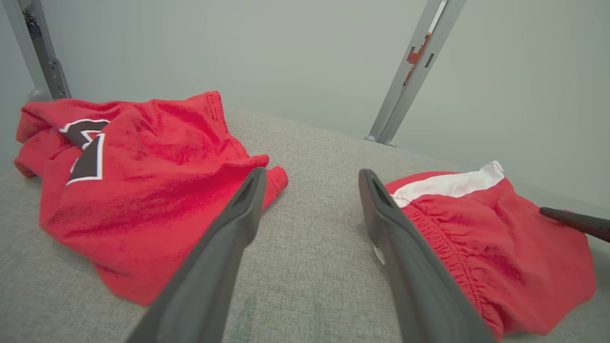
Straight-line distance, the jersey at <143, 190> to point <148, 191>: 4 mm.
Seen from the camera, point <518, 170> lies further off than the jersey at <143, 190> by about 566 mm.
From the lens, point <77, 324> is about 126 mm away.
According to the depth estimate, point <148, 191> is 163 mm from the camera.
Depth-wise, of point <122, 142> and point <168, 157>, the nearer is point <122, 142>.
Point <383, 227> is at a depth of 80 mm.
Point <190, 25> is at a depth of 580 mm.
